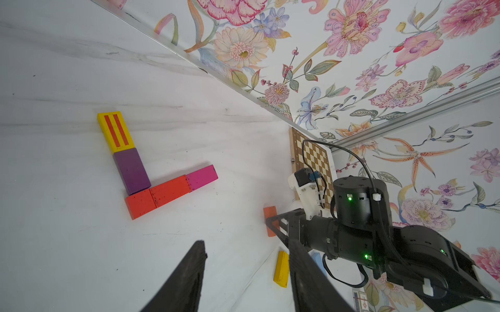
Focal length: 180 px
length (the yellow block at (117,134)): 2.2 inches
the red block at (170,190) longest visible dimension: 2.2 inches
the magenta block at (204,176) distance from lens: 12.7 inches
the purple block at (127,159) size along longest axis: 2.4 inches
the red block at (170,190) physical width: 1.1 inches
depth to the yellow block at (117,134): 9.9 inches
